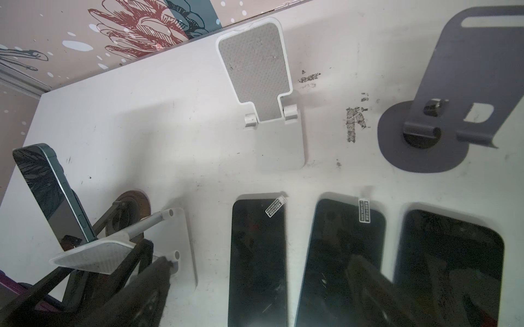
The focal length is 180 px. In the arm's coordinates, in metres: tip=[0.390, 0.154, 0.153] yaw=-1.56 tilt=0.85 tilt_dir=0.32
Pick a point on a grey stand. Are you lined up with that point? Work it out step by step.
Grey stand: at (467, 84)
Spot straight below the gripper: (297, 243)
Error right in the image ≈ 0.145 m
Error up in the image ≈ 0.110 m
Image right, in the arm's axes = (cos(yaw), sin(yaw)) = (cos(-1.56), sin(-1.56)) = (0.011, -1.000)
Image up, in the arm's axes = (-sin(yaw), cos(yaw)) = (1.000, 0.011)
Move = error right × image right + error up × image up = 0.145 × (0.011, -1.000) + 0.110 × (1.000, 0.011) = (0.112, -0.144) m
Goal = tip + move = (0.390, 0.154) + (0.112, -0.144) = (0.502, 0.010) m
Length of the move = √(0.112² + (-0.144)²) = 0.182 m
Lined up (within 0.02 m)? 0.182 ≥ 0.02, so no
